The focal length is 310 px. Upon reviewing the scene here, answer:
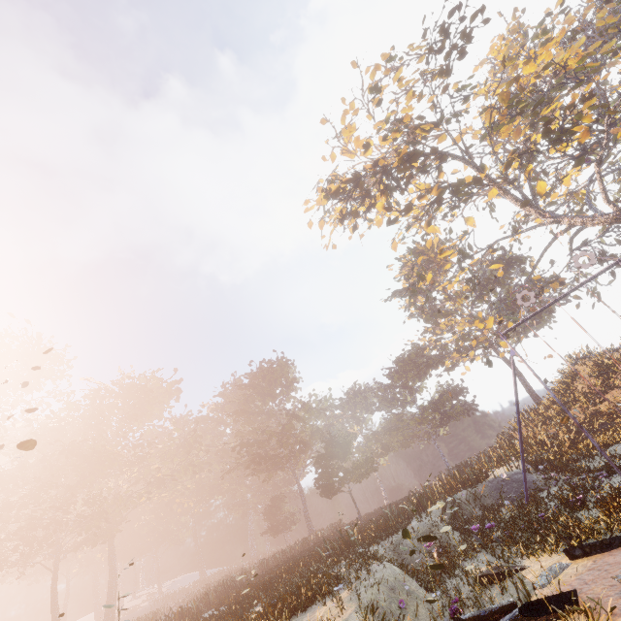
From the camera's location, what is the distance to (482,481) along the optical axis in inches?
687

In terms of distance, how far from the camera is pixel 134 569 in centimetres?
7619

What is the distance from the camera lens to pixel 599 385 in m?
21.5

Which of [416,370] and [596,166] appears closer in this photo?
[596,166]

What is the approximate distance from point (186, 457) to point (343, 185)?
47.2 metres

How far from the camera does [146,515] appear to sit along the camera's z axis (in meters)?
60.8

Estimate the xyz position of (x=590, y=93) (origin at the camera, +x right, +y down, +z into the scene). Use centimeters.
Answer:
(1871, -1449, 2075)

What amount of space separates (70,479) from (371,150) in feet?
180

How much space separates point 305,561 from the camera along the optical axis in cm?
1697

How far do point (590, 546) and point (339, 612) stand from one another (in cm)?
553

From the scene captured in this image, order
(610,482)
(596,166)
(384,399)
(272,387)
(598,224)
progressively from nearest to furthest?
1. (610,482)
2. (596,166)
3. (598,224)
4. (272,387)
5. (384,399)

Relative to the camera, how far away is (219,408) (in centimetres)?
6719

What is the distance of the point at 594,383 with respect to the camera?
22406 millimetres

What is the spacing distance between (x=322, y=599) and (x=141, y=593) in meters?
106

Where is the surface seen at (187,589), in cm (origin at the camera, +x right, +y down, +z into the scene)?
(-2127, 4835, 5381)

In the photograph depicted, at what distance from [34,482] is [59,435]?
6.90 metres

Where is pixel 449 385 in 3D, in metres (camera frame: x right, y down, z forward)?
(21.20, 11.45, 47.28)

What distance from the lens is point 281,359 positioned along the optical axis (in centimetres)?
5178

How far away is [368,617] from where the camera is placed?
544cm

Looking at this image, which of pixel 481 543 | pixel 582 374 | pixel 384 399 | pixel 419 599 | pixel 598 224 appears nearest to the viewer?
pixel 419 599

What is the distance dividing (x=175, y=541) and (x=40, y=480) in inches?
1706

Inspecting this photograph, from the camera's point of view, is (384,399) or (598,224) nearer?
(598,224)
